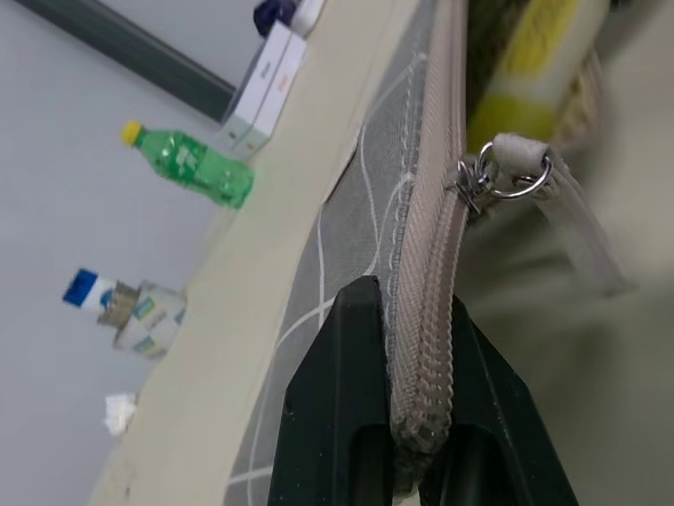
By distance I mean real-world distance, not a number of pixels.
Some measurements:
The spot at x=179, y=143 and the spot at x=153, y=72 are 487 mm apart.
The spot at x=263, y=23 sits 643 mm from the camera.
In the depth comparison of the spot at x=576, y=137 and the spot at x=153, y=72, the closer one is the spot at x=576, y=137.
